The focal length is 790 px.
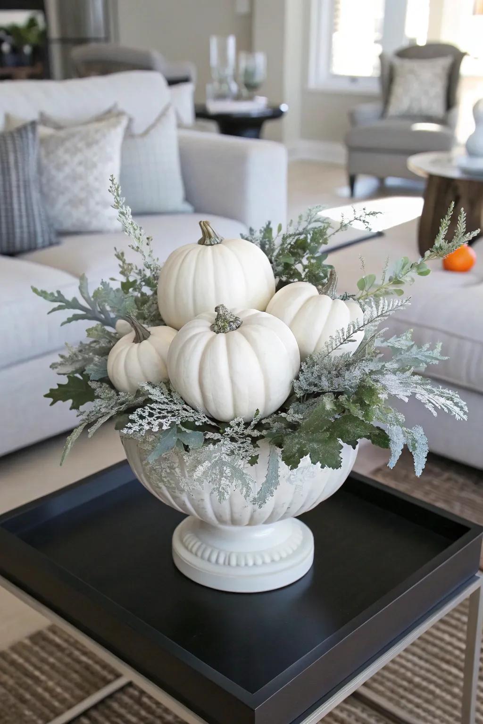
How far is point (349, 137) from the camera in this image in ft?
17.2

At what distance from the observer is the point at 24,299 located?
2.03m

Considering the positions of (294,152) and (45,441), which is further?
(294,152)

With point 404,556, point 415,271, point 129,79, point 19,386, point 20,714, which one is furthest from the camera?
point 129,79

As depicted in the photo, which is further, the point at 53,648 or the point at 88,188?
the point at 88,188

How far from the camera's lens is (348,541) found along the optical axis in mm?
1153

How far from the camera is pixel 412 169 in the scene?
10.8 feet

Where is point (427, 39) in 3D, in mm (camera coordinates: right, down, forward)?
(1415, -2456, 5973)

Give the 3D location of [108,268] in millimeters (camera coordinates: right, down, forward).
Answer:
(-386, -272, 2277)

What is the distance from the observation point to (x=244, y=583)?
100 cm

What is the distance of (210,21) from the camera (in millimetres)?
6816

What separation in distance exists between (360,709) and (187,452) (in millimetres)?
712

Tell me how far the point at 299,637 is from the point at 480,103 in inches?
111

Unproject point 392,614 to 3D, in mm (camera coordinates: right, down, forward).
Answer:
(181, 304, 943)

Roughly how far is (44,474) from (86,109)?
1476mm

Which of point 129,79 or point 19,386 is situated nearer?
point 19,386

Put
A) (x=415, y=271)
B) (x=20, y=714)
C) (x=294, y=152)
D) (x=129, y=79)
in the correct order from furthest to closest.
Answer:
(x=294, y=152), (x=129, y=79), (x=20, y=714), (x=415, y=271)

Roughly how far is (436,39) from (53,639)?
5620 mm

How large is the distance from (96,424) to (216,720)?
347 mm

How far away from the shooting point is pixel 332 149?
6.62m

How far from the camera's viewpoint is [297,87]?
6609 millimetres

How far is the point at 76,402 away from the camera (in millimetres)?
1024

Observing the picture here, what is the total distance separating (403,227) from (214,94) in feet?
4.88
